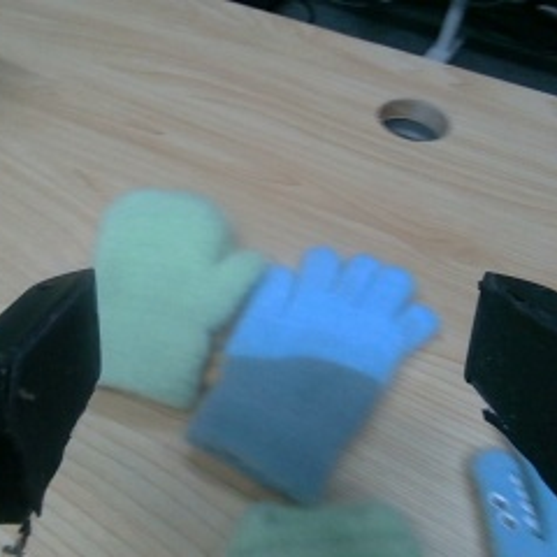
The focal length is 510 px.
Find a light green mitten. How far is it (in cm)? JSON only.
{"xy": [163, 288], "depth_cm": 23.3}
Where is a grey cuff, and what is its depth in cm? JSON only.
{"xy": [284, 416], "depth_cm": 20.0}
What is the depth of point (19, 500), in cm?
7.0
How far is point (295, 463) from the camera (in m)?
0.19
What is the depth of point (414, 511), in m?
0.20
